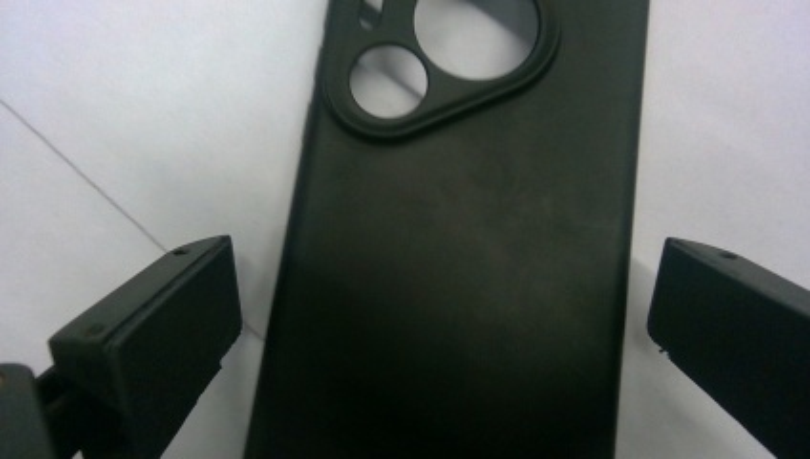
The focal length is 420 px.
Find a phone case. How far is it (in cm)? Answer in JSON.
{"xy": [468, 259], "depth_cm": 9.0}
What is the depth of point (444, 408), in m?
0.087
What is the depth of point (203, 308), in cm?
7.3
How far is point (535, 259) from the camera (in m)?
0.089
